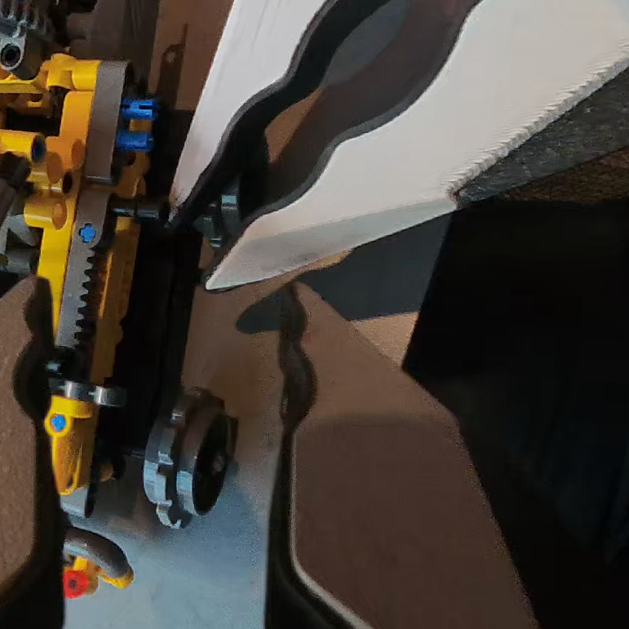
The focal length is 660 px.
**Question:** the depth at the surface at [102, 495] (mm)?
**Answer:** That's 203 mm.

**Question:** Give me the depth of the surface at [53, 161]. [mm]
**Answer:** 146 mm or so.

**Question:** What's the range from the camera to the surface at [333, 64] (mm)?
**Answer:** Roughly 211 mm.

**Question:** Does the surface at [80, 59] fall at a range of less than 100 mm from the camera?
**Answer:** No.

